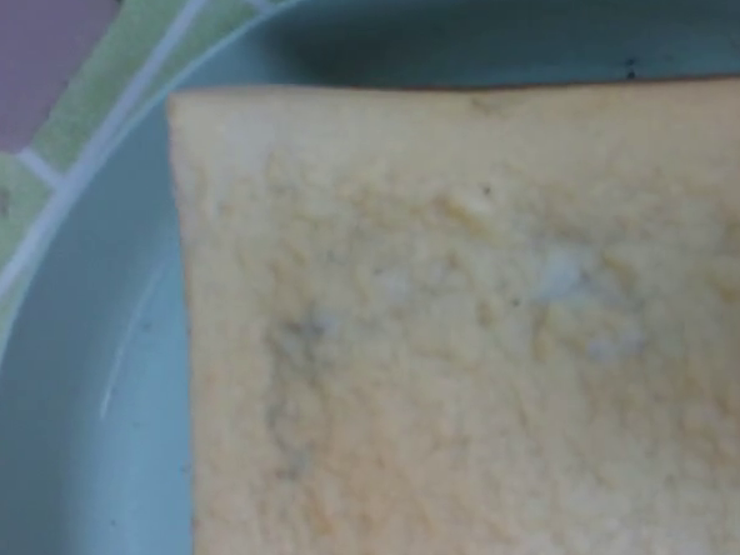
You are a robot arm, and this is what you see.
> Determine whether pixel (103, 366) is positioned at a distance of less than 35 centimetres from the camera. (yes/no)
Yes.
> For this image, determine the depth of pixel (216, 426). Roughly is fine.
~13 centimetres.
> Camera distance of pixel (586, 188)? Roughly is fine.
~11 centimetres.
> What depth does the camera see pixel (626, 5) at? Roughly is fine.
~18 centimetres.
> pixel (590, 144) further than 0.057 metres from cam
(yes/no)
Yes.
